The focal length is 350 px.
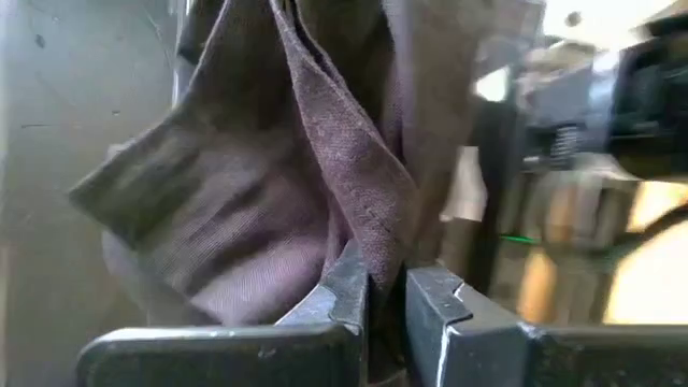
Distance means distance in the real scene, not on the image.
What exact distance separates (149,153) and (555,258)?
20.3 cm

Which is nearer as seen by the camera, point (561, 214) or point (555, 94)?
point (555, 94)

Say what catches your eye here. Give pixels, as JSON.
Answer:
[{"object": "black towel", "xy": [321, 184]}]

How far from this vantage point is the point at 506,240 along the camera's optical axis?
0.185 m

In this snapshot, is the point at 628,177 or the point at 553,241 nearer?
the point at 628,177

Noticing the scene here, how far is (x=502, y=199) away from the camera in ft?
0.602

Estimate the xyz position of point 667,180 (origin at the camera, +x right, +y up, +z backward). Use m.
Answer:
(0.111, 0.006, -0.122)

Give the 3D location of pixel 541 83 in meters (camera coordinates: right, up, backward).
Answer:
(0.098, 0.058, -0.179)

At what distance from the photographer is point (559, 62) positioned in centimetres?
16.0

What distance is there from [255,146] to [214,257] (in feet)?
0.142

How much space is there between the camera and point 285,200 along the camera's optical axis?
124mm

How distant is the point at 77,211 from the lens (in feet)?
0.563

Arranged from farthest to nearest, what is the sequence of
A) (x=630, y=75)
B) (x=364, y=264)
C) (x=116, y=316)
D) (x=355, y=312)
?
(x=116, y=316)
(x=630, y=75)
(x=364, y=264)
(x=355, y=312)

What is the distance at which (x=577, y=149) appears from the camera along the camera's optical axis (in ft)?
0.484

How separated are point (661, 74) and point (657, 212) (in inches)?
5.41

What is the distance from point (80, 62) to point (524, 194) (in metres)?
0.228

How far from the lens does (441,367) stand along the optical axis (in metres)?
0.062

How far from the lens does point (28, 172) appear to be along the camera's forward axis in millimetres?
167
